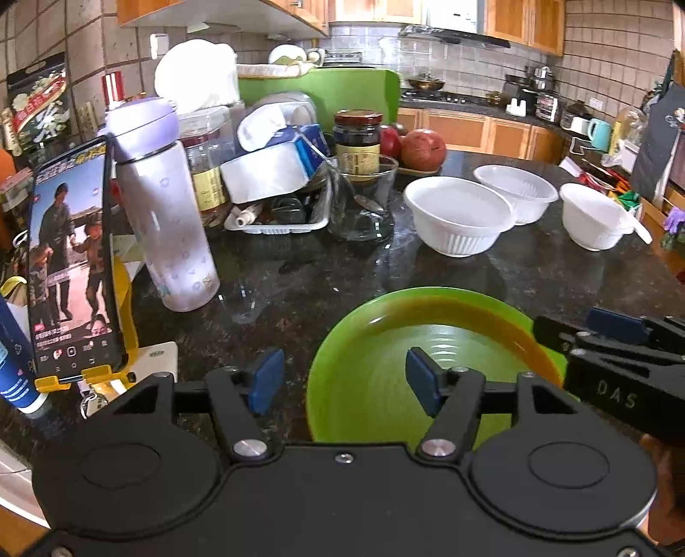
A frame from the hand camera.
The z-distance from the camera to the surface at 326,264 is 33 centimeters.
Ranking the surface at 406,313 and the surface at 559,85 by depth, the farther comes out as the surface at 559,85.
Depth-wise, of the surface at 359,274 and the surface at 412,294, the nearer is the surface at 412,294.
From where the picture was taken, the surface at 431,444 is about 6 centimeters away.
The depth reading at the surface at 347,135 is 38 centimeters.
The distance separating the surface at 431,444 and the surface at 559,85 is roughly 338 centimeters.
